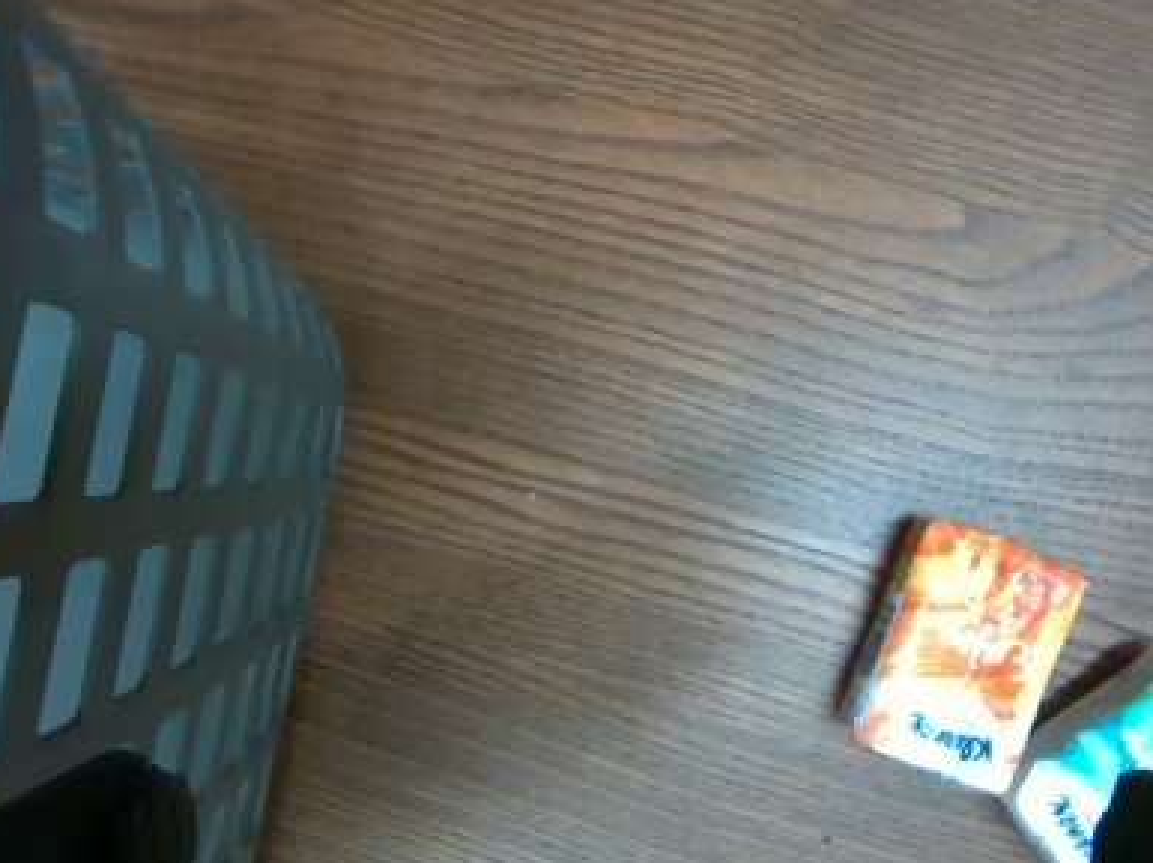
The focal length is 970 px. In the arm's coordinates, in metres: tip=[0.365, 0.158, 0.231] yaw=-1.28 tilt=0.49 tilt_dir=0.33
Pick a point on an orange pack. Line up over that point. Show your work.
Orange pack: pixel (984, 601)
Where the gripper would land: (645, 591)
Offset right in the picture ~ 0.107 m
Offset up in the picture ~ 0.000 m
Picture right, in the arm's axes = (cos(yaw), sin(yaw)) = (cos(-1.28), sin(-1.28)) = (0.287, -0.958)
Picture up, in the arm's axes = (-sin(yaw), cos(yaw)) = (0.958, 0.287)
Move = offset right * picture right + offset up * picture up = 0.107 * (0.287, -0.958) + 0.000 * (0.958, 0.287) = (0.031, -0.103) m
New position = tip + move = (0.365, 0.158) + (0.031, -0.103) = (0.396, 0.055) m
Length of the move = sqrt(0.031**2 + (-0.103)**2) = 0.108 m
Lined up to begin with (within 0.02 m)? 0.108 >= 0.02, so no
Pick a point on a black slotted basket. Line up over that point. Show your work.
Black slotted basket: pixel (10, 461)
Where the gripper would land: (645, 591)
Offset right in the picture ~ -0.080 m
Offset up in the picture ~ 0.034 m
Picture right, in the arm's axes = (cos(yaw), sin(yaw)) = (cos(-1.28), sin(-1.28)) = (0.287, -0.958)
Picture up, in the arm's axes = (-sin(yaw), cos(yaw)) = (0.958, 0.287)
Move = offset right * picture right + offset up * picture up = -0.080 * (0.287, -0.958) + 0.034 * (0.958, 0.287) = (0.010, 0.086) m
New position = tip + move = (0.365, 0.158) + (0.010, 0.086) = (0.375, 0.244) m
Length of the move = sqrt(0.010**2 + 0.086**2) = 0.087 m
Lined up to begin with (within 0.02 m)? 0.087 >= 0.02, so no
